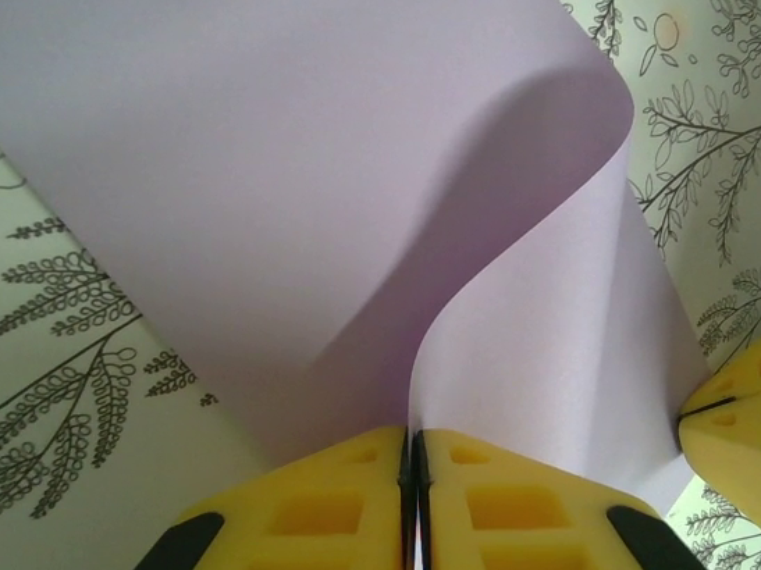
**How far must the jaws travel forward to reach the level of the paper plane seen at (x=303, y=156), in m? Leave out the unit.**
0.016

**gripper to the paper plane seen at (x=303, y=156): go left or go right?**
left

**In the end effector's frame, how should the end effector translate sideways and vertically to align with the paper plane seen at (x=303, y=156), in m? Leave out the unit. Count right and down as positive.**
(-0.018, -0.048)

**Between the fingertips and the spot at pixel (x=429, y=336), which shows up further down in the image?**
the fingertips

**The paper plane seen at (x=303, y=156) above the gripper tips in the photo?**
yes

